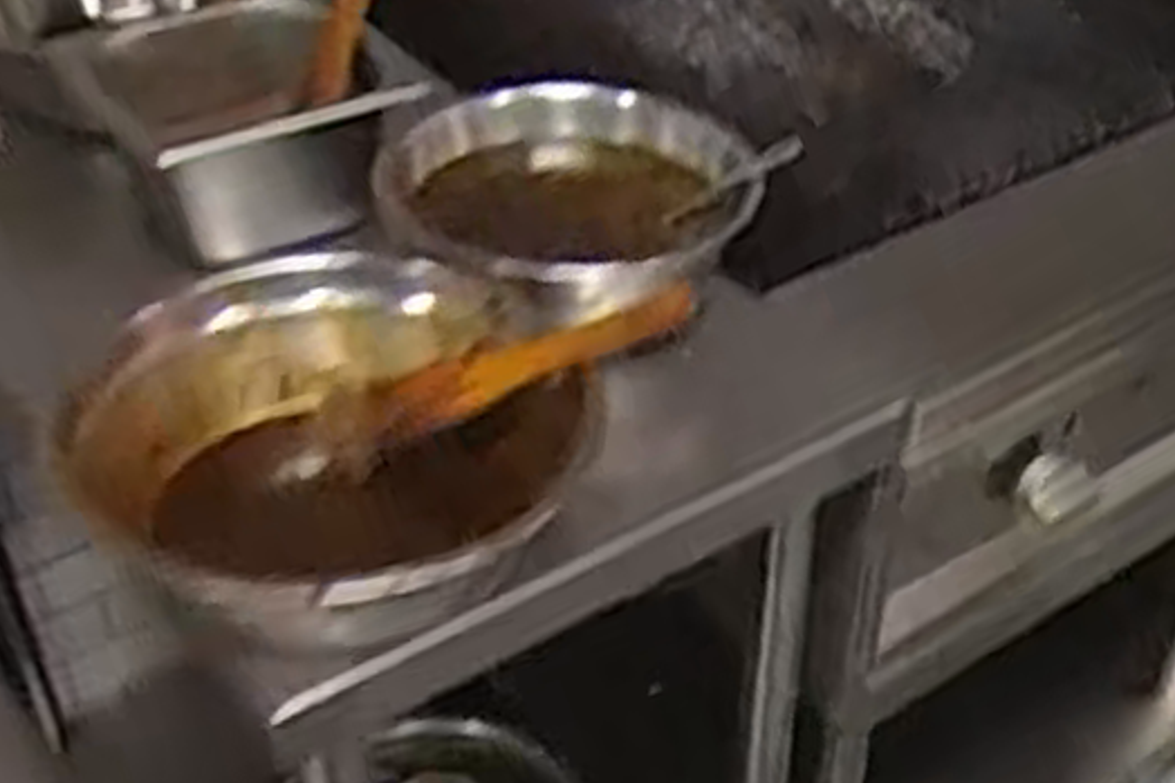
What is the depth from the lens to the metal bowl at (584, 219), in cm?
94.4
